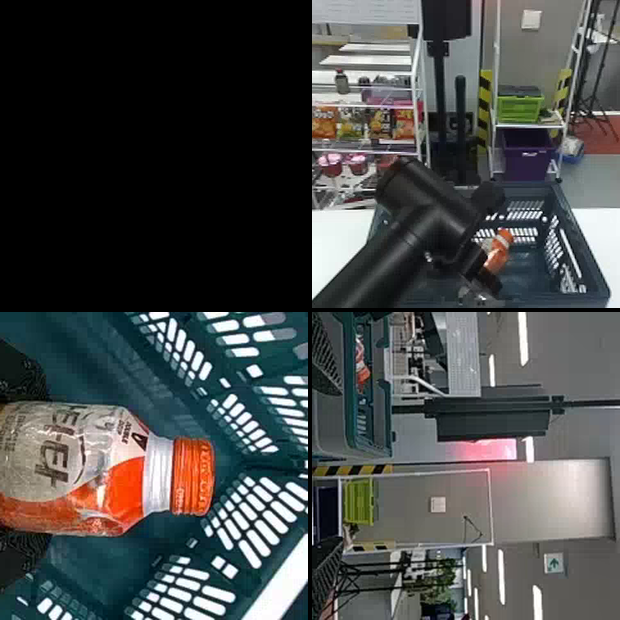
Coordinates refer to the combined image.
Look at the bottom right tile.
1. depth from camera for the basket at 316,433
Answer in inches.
13.3 inches
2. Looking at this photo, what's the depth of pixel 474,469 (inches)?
95.4 inches
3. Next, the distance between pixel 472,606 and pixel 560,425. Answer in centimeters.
505.3 centimeters
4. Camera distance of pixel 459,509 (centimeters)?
236.4 centimeters
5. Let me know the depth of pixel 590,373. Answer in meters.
2.799 meters
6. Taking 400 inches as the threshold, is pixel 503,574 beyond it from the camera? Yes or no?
No
